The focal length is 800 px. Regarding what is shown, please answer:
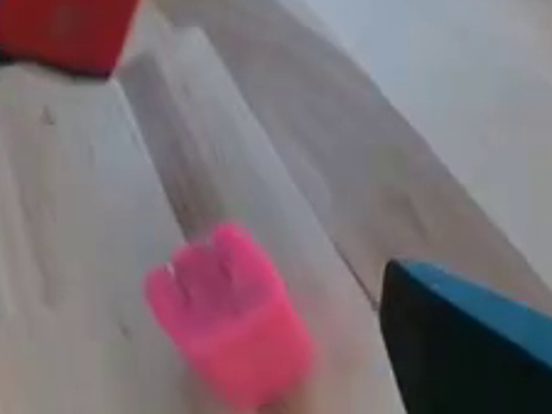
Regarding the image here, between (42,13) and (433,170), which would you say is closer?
(42,13)

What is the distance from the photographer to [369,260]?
0.851 ft

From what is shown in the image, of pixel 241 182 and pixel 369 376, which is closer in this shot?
pixel 369 376

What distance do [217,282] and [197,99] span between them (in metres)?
0.131

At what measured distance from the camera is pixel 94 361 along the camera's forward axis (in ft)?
0.869

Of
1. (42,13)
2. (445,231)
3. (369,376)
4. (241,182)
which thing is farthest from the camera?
(241,182)

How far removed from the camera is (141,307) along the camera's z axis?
0.897ft

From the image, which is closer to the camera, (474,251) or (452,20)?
(474,251)

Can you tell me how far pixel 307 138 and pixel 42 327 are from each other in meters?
0.119

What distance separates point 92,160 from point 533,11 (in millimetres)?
177

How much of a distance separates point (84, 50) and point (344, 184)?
14.4 cm

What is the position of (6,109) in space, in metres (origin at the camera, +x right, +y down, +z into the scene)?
(-0.132, -0.048, 0.371)

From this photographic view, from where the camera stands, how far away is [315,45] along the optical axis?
33.2 cm

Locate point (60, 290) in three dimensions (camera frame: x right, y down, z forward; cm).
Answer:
(-8.0, 3.1, 28.9)

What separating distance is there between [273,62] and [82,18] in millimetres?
189

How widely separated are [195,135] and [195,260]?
0.337 ft

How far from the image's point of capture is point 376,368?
0.778 feet

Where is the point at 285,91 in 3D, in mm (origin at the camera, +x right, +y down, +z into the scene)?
(2, -46, 319)

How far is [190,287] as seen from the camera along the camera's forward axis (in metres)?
0.223

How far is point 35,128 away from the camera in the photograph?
0.354 meters

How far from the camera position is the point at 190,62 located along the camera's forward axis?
35.0 centimetres

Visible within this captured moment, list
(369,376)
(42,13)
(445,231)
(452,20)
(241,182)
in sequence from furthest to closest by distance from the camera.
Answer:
(452,20) > (241,182) > (445,231) > (369,376) > (42,13)

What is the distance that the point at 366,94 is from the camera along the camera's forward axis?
1.000 ft
